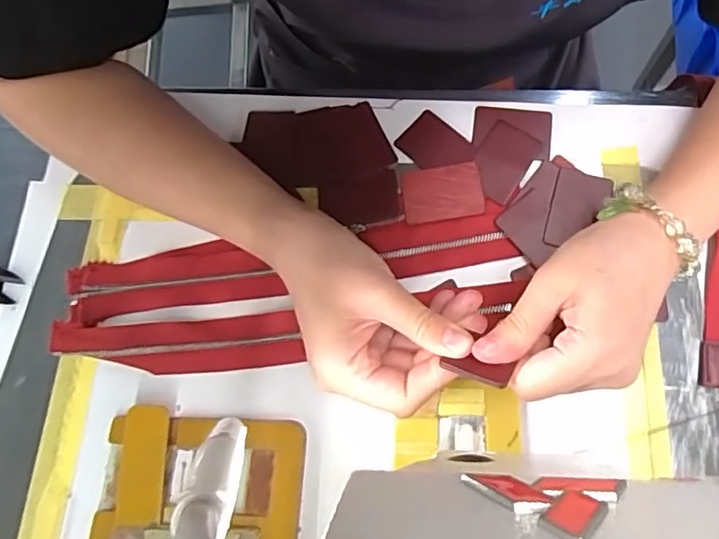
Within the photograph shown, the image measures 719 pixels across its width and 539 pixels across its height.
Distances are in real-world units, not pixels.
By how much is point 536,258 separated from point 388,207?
0.330 ft

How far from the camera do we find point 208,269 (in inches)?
14.36

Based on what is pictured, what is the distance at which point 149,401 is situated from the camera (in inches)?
14.40

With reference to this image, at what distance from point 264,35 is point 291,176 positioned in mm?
203

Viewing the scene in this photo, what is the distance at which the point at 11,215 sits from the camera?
0.406 metres

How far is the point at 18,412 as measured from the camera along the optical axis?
14.90 inches

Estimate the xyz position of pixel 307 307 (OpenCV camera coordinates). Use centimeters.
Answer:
(-2.4, 1.7, 29.0)

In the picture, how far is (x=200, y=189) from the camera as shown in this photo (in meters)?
0.321

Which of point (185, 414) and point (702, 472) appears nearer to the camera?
point (702, 472)

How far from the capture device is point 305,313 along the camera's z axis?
0.955 feet

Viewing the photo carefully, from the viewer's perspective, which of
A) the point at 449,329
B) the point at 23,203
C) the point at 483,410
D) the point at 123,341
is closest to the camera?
the point at 449,329

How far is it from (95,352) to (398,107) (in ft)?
0.778

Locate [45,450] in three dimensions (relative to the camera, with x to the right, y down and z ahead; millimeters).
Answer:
(-178, 101, 369)

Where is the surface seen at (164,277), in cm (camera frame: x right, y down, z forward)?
(-11.9, 0.2, 37.3)

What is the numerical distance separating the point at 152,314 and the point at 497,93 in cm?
32.2

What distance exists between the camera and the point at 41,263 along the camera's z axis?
0.393 metres

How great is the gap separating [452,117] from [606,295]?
0.170 meters

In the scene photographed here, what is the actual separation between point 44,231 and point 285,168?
0.534 ft

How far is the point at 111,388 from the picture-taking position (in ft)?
1.208

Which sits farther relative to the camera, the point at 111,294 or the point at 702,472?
the point at 111,294

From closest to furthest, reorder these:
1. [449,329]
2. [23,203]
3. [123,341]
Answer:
[449,329] → [123,341] → [23,203]

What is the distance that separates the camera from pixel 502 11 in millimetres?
282
